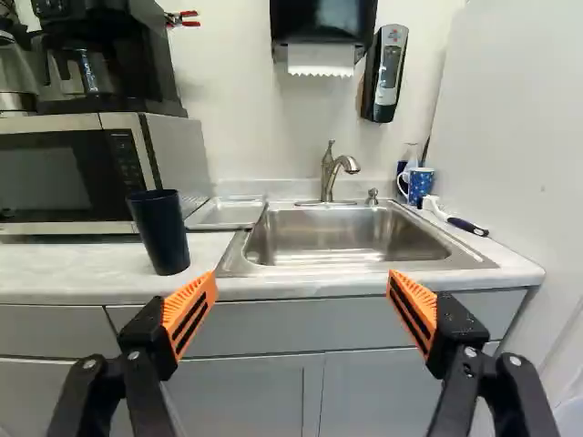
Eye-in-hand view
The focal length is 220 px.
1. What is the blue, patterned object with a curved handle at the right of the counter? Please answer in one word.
Mug
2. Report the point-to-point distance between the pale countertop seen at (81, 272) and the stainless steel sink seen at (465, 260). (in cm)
86.8 centimeters.
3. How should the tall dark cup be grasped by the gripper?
Gently, by its sides, keeping it upright
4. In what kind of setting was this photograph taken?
The photograph shows a kitchen area with a pale countertop above grey cabinets.
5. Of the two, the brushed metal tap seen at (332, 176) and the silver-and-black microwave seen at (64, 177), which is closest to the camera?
The silver-and-black microwave.
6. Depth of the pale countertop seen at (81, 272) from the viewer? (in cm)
47.2 centimeters.
